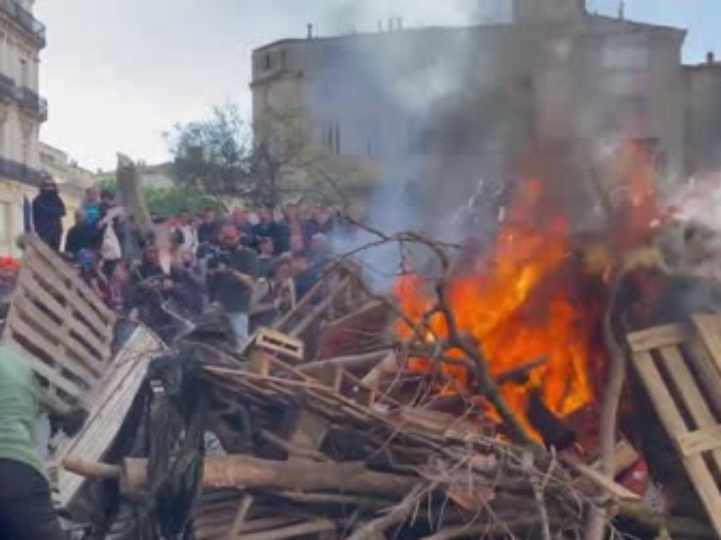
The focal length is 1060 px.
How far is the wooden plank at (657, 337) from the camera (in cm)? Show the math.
Endpoints: (627, 343), (688, 331)
Real span ≈ 36.0 cm
Span in the image = √((688 − 627)² + (343 − 331)²) = 62 px
Depth = focal length × real span ÷ span in the image = 1060 × 36.0 ÷ 62 = 615.5 cm
